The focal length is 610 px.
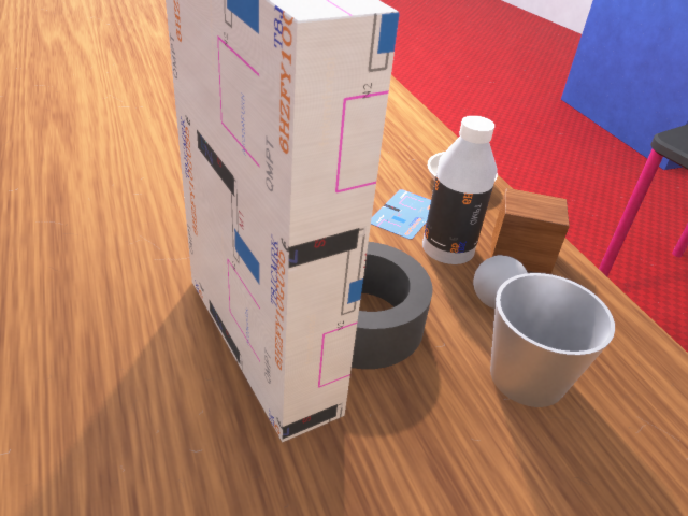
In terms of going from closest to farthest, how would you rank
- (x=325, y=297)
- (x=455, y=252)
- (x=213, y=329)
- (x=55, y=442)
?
1. (x=325, y=297)
2. (x=55, y=442)
3. (x=213, y=329)
4. (x=455, y=252)

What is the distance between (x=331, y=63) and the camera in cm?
28.1

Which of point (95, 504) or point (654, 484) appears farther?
point (654, 484)

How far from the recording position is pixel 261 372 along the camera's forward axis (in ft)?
1.470

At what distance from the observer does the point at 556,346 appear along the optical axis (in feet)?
1.720

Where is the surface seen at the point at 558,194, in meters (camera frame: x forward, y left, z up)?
(2.022, -0.710, 0.212)

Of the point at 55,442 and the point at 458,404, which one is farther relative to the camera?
the point at 458,404

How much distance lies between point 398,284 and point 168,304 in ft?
0.686

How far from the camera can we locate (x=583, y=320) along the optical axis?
0.499 m

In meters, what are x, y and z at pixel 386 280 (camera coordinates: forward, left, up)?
(0.566, -0.039, -0.020)

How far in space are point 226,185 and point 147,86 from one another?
0.579 meters

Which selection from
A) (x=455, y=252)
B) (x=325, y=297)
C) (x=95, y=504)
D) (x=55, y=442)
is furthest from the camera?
(x=455, y=252)

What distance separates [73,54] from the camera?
38.36 inches

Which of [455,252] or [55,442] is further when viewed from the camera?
[455,252]

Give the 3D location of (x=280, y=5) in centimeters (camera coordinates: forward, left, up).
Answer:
(27.4, 2.9, 11.3)

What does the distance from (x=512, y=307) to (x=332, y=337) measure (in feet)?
0.604

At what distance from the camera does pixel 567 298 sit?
506 millimetres

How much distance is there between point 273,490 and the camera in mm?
419

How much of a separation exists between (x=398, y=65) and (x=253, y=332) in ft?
8.407

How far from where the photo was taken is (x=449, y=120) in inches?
94.00

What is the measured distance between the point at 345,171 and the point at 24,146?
0.579 meters

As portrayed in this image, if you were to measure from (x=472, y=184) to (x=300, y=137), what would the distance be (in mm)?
311

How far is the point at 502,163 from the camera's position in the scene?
7.057 feet
